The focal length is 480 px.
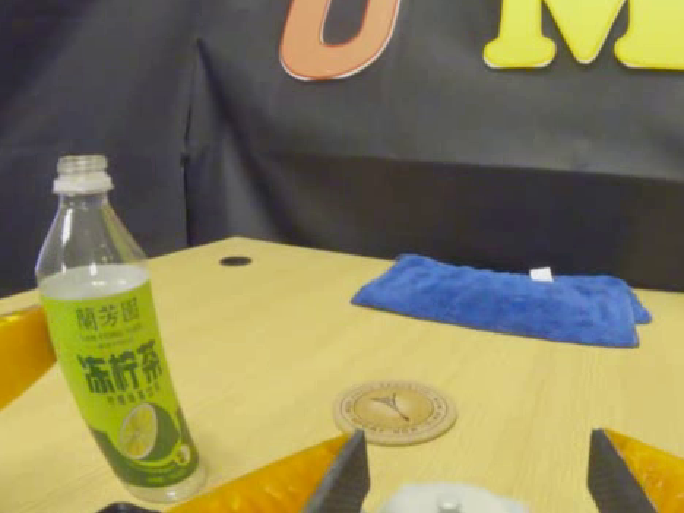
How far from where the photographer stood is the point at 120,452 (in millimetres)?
210

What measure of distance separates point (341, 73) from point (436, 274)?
477 mm

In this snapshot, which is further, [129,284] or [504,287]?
[504,287]

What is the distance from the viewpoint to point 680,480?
8.5 cm

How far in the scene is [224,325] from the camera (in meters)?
0.525

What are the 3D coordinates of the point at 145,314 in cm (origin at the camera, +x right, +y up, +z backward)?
(-9.9, -3.2, -21.5)

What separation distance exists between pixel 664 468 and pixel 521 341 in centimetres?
37.4

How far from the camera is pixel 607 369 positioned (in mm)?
370

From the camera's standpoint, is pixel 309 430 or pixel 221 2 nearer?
pixel 309 430

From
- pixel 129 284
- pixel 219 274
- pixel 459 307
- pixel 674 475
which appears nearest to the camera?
pixel 674 475

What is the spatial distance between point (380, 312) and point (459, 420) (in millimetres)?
247

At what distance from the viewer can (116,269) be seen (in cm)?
20.6

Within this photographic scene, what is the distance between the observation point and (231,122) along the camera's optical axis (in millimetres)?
1025

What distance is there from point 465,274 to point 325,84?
1.660 feet

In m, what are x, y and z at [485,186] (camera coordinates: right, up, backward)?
(0.216, 0.121, -0.675)

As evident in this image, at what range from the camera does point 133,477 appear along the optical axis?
21.8 centimetres

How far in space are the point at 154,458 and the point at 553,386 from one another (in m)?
0.315

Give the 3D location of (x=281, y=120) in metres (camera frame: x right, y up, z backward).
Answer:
(-0.136, 0.305, -0.914)

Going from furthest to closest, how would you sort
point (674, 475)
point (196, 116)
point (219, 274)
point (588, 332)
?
point (196, 116)
point (219, 274)
point (588, 332)
point (674, 475)

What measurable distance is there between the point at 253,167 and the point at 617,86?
746 mm

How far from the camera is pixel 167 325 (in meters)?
0.523

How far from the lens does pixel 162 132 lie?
1070mm

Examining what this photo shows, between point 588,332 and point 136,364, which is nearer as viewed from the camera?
point 136,364
